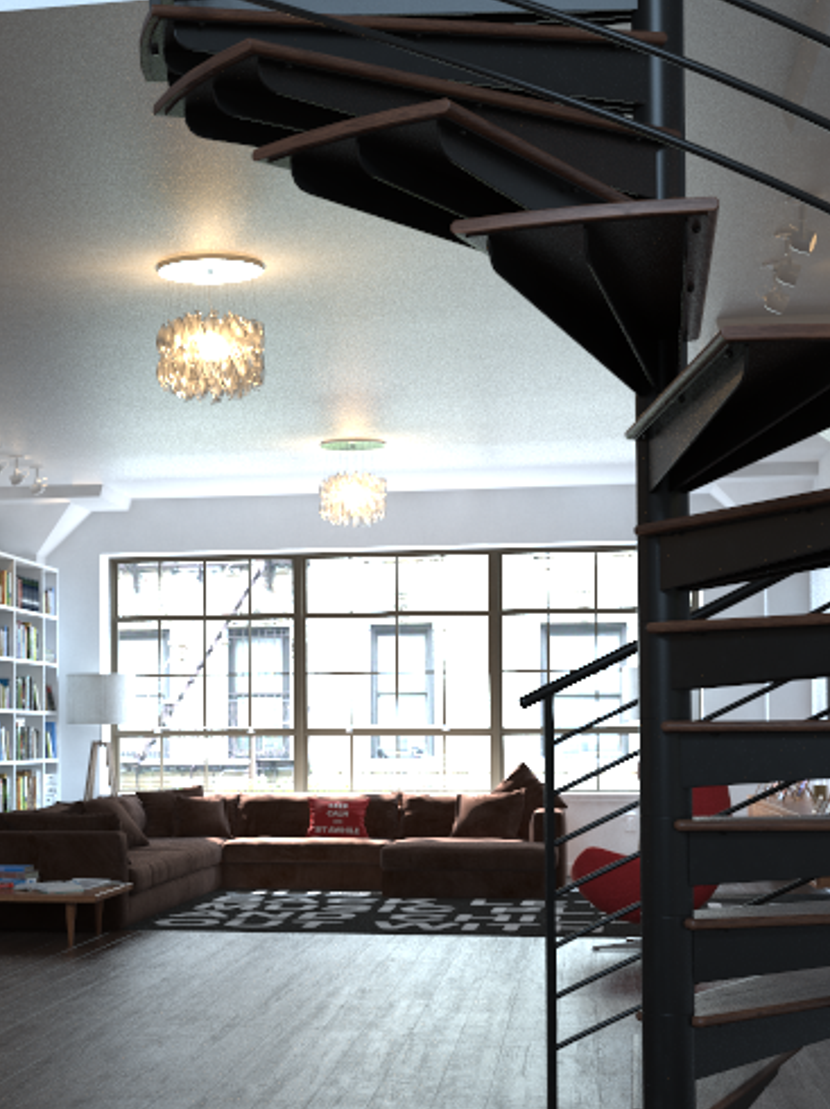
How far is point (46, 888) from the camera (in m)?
10.660
